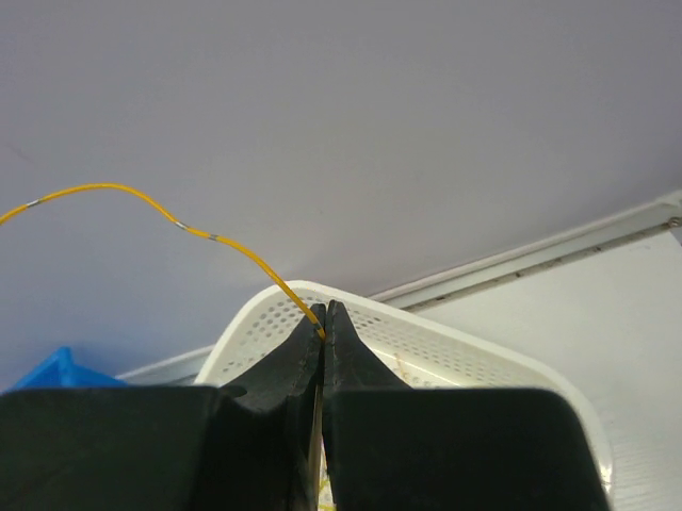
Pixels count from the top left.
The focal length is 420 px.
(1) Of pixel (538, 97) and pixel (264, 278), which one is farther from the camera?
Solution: pixel (264, 278)
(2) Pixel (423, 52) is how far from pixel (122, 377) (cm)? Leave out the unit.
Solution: 55.8
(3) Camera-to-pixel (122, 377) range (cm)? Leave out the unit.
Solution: 57.8
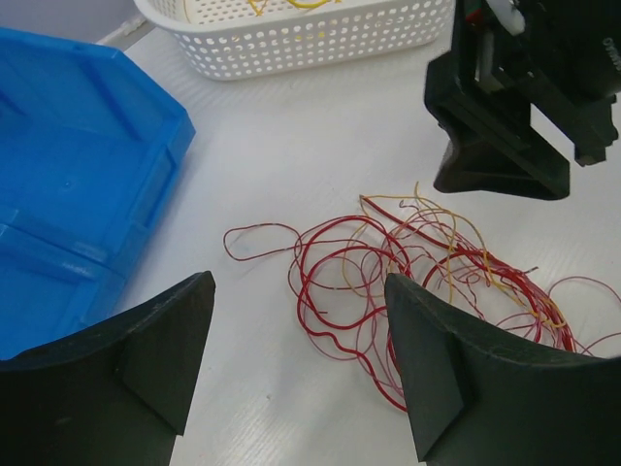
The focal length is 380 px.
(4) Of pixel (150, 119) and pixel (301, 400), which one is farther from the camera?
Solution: pixel (150, 119)
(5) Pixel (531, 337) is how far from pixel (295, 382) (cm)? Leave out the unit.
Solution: 19.1
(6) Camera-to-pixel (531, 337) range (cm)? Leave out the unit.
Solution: 30.0
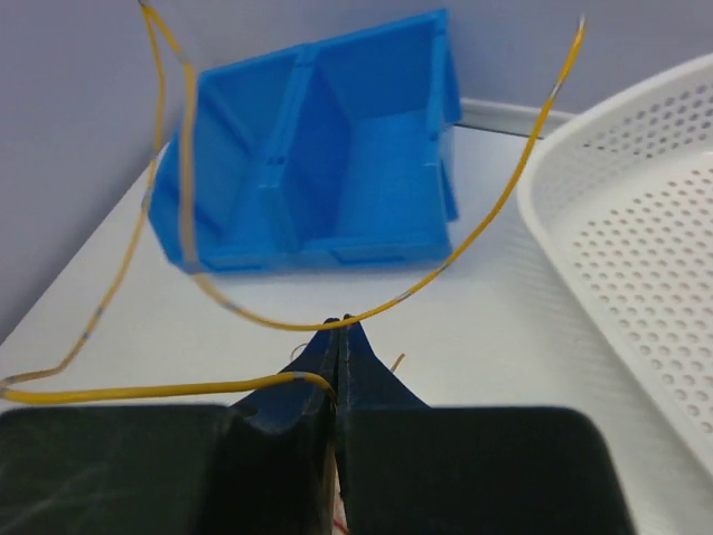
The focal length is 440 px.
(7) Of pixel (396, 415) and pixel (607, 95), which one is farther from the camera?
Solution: pixel (607, 95)
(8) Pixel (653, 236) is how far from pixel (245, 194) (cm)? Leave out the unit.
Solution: 44.2
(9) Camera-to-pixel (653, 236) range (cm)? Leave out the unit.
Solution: 35.8
